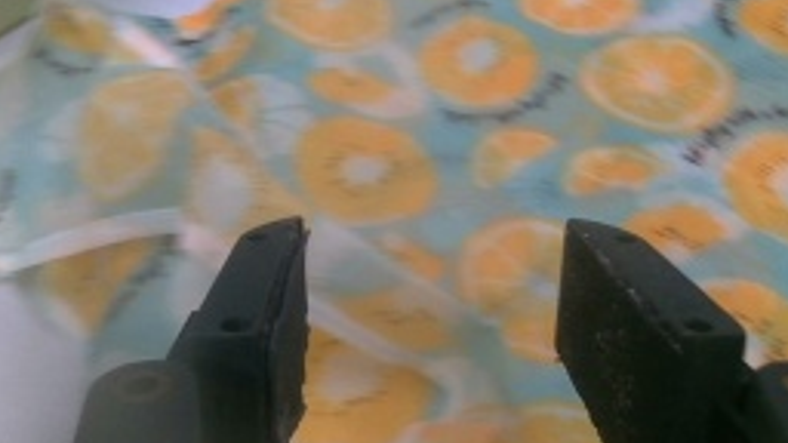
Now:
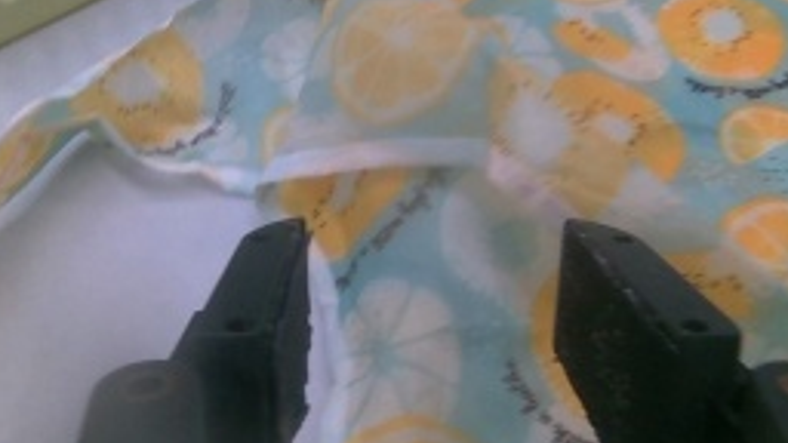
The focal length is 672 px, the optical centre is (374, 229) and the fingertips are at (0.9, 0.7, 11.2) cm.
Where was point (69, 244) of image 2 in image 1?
out of view
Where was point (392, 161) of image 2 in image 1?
[127, 234]
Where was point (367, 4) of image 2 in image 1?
[109, 84]
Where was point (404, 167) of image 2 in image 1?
[140, 238]
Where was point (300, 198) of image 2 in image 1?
[68, 276]
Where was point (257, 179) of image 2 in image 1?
[20, 265]
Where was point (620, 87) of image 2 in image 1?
[376, 128]
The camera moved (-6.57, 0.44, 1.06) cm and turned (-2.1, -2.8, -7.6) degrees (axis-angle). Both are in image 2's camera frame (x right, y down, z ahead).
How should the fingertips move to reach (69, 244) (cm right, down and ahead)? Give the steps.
In image 1: out of view, so can't triangulate
Depth by eye ≈ 21.1 cm
Right of the camera = (x − centre x) × depth / focal length = (69 − 374) × 21.1 / 672 = -9.6 cm
Down from the camera = (y − centre y) × depth / focal length = (244 − 229) × 21.1 / 672 = 0.5 cm
From the fingertips = (right, down, depth) − fingertips = (-9.6, 0.5, 21.1) − (0.9, 0.7, 11.2) = (-10.5, -0.2, 9.9) cm
Between the fingers? no
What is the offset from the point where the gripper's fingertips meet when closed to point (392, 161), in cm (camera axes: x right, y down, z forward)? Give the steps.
In image 1: (127, 234)
Lens distortion: small
Without the rotation = (127, 234) rotated by (2.1, 2.8, 7.6) degrees = (166, 179)
Parallax in x = 166 − 392 = -226 px
Pixels from centre = 166 − 374 = -208 px
Depth = (focal length × move right − pixels from centre × move ahead) / parallax = (672 × (-6.57) − (-208) × 1.06) / (-226) = (-4415.04 − (-220.48)) / (-226) = -4194.56 / (-226) = 18.6 cm
Right of the camera = (x − centre x) × depth / focal length = (392 − 374) × 18.6 / 672 = 0.5 cm
Down from the camera = (y − centre y) × depth / focal length = (161 − 229) × 18.6 / 672 = -1.9 cm
From the fingertips = (right, down, depth) − fingertips = (0.5, -1.9, 18.6) − (0.9, 0.7, 11.2) = (-0.4, -2.6, 7.4) cm
Between the fingers? no
